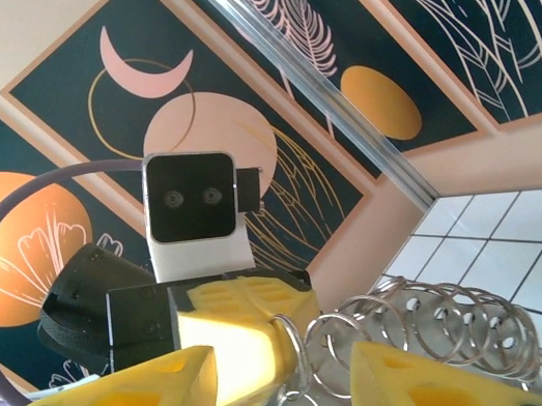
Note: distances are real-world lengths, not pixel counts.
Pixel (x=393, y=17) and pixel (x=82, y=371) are 0.753 m apart.
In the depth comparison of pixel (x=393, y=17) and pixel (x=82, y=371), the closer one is pixel (x=393, y=17).
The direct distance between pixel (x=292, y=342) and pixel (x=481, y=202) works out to 0.688 m.
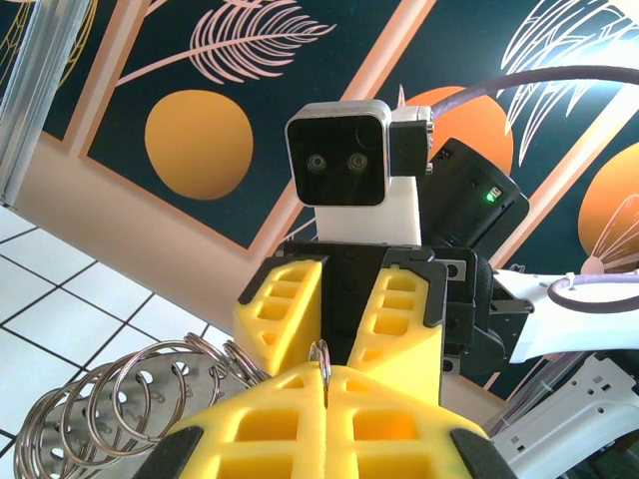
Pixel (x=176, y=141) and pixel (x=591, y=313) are 0.598 m apart.
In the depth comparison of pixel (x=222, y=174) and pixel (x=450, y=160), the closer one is pixel (x=450, y=160).
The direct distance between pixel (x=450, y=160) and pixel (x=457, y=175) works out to 0.011 m.
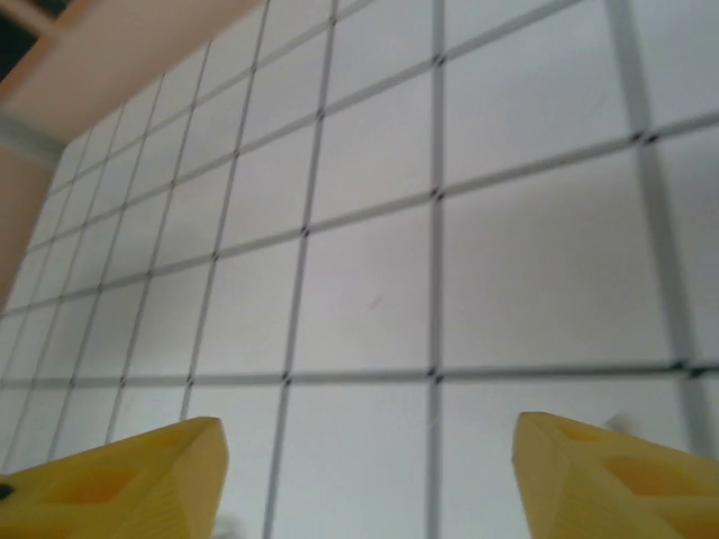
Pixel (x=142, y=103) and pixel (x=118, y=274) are 0.269 m apart.
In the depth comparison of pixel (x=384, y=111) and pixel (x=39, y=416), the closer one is pixel (x=384, y=111).
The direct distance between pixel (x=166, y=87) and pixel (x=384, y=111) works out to 0.390 m.
